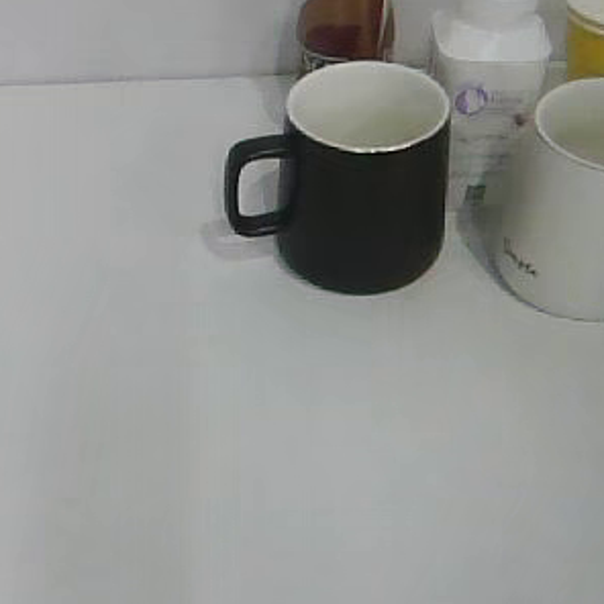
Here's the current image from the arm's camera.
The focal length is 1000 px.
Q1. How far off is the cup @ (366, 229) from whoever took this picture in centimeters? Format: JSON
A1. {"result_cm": 46.8}

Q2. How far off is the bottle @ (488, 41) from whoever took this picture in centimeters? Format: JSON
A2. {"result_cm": 51.0}

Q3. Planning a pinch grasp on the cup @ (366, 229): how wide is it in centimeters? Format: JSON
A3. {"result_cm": 10.6}

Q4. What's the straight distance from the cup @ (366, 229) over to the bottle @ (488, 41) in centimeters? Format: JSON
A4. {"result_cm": 12.9}

